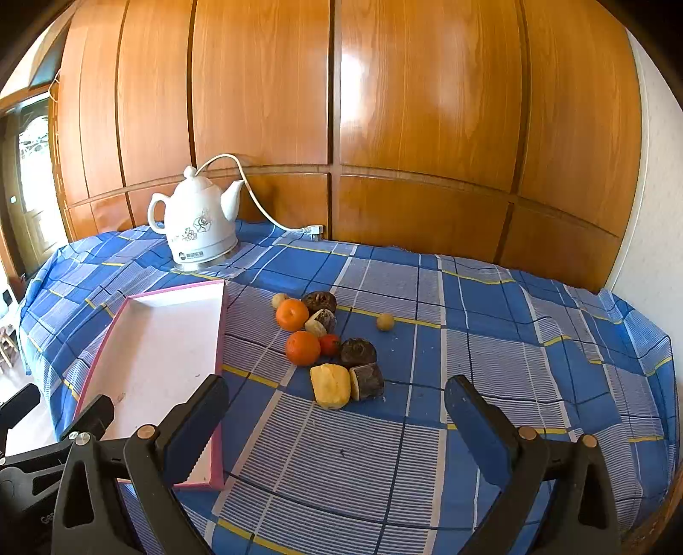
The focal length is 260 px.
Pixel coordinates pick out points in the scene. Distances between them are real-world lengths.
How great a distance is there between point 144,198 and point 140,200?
1.00 inches

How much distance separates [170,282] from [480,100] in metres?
0.683

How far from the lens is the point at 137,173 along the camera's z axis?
60.6cm

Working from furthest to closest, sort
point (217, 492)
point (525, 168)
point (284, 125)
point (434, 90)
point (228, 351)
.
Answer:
1. point (284, 125)
2. point (525, 168)
3. point (434, 90)
4. point (228, 351)
5. point (217, 492)

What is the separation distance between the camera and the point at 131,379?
0.243 metres

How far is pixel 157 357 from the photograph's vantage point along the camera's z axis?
0.277 meters

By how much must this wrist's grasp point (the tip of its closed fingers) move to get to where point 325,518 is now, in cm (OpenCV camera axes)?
(-0.9, 13.7, 2.4)

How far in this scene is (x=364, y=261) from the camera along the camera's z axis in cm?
49.3

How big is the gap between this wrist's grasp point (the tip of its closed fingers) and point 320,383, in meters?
0.127

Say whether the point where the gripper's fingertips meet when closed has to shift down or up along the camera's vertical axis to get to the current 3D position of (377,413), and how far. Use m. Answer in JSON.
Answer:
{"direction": "down", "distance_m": 0.079}

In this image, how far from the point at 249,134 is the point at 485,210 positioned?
0.542m

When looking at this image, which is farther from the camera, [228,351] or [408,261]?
[408,261]

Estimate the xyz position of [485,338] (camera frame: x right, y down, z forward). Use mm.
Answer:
(212, 57, 328)

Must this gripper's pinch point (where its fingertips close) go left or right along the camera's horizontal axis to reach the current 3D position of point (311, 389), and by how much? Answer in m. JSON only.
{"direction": "left", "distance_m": 0.027}

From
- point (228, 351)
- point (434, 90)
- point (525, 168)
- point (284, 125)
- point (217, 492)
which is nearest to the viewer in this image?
point (217, 492)

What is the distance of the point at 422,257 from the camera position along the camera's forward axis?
1.652ft

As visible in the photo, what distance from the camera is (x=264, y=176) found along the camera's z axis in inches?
21.36

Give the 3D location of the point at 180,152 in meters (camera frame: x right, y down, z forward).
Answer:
(-0.426, -0.399, 0.543)

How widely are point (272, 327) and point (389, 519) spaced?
10.54 inches

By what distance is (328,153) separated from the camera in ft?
1.591

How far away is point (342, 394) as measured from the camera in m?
0.240

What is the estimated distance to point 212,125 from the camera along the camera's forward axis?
486 millimetres

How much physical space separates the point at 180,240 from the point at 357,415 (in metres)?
0.430

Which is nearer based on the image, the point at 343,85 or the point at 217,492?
the point at 217,492

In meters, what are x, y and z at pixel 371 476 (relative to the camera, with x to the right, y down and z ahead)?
(0.031, 0.153, 0.187)

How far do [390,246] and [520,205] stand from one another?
31.0 cm

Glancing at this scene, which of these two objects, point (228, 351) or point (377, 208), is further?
point (377, 208)
